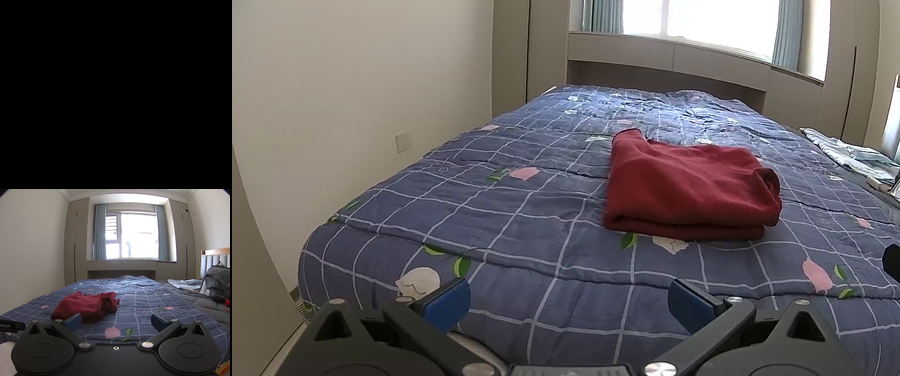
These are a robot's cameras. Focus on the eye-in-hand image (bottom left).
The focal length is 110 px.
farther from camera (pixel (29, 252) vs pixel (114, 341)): pixel (29, 252)
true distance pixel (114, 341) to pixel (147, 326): 12.0 cm
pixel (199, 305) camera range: 50.3 cm
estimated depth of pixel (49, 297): 61.0 cm
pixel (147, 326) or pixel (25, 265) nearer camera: pixel (147, 326)
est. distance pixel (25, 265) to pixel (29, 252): 19.9 cm
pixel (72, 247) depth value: 203.1 cm
